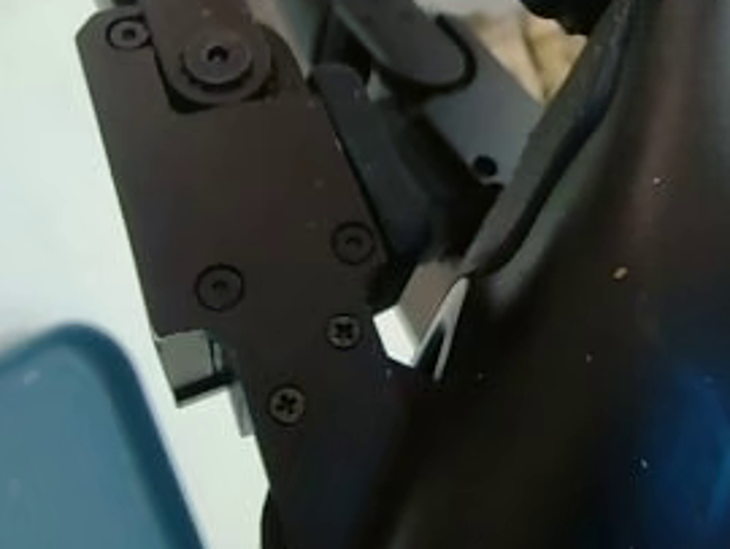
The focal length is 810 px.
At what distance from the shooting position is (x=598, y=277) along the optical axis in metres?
0.062

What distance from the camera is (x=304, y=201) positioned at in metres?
0.081

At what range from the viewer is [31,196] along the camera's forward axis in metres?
0.333

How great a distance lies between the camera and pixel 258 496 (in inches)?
16.49

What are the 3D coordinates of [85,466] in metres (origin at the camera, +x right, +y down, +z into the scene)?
(-0.102, 0.068, 0.325)

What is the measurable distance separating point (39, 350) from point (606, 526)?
288 mm

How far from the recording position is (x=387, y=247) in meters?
0.083

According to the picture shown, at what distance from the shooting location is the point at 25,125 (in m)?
0.338

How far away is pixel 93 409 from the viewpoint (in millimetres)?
332

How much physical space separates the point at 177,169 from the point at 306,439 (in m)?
0.029

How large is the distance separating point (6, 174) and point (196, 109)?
0.879 ft

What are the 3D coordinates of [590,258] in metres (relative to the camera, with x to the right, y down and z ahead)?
(0.018, -0.001, 0.063)

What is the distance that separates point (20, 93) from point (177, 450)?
0.165m

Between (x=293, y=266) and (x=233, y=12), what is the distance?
0.031m

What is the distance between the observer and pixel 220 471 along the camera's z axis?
0.397 meters

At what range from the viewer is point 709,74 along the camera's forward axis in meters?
0.066

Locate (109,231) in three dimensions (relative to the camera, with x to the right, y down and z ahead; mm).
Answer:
(-111, -20, 366)
